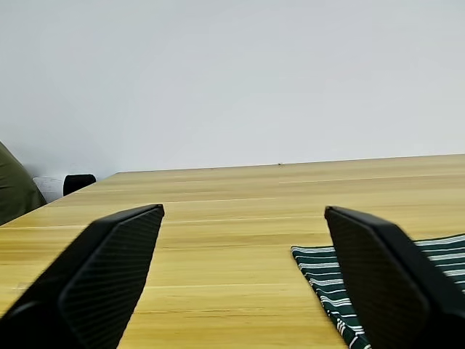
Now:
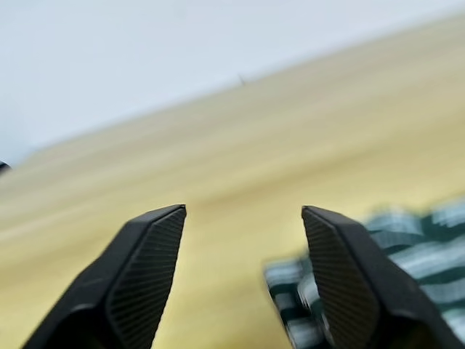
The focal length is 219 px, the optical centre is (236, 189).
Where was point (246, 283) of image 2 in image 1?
[247, 273]
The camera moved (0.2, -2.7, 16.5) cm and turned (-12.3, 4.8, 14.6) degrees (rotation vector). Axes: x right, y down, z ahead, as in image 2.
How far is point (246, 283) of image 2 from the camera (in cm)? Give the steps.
Match in image 1: (247, 273)
Lens distortion: small
Corrected for the turn = (247, 273) rotated by (12.3, -4.8, -14.6) degrees = (243, 220)
Parallax in y = 220 - 283 = -63 px
Pixels from centre = 220 - 189 = 31 px
Depth = (focal length × move down - pixels from centre × move ahead) / parallax = (219 × (-2.7) - 31 × 16.5) / (-63) = (-591.3 - 511.5) / (-63) = -1102.8 / (-63) = 17.5 cm
